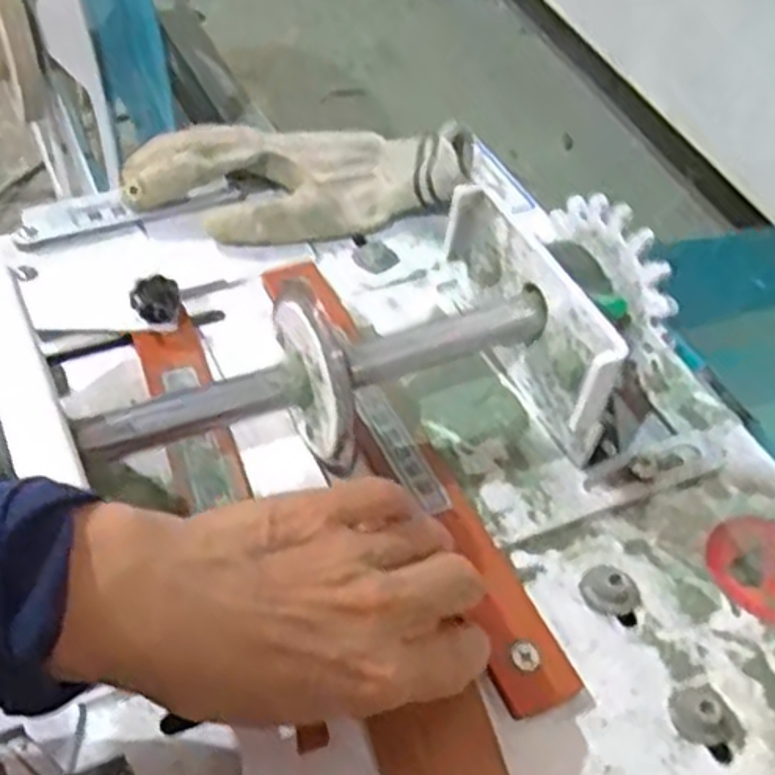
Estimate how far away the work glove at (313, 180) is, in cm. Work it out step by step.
Endpoints: (122, 185), (465, 182)
Physical size ≈ 20.0 cm
Size in pixels = √((465 - 122)² + (185 - 182)²) = 343 px
Focal length ≈ 940 px
Depth = focal length × physical size / size in pixels = 940 × 20.0 / 343 = 54.8 cm
